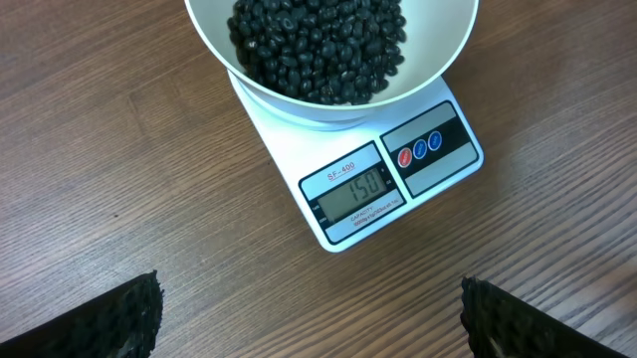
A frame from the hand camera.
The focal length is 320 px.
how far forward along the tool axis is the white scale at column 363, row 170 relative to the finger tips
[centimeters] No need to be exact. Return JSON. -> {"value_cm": 15}
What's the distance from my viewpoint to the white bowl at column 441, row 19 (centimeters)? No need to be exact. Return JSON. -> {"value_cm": 21}
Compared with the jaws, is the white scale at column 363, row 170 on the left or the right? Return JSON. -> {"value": "right"}
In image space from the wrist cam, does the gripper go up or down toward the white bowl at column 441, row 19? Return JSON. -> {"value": "up"}
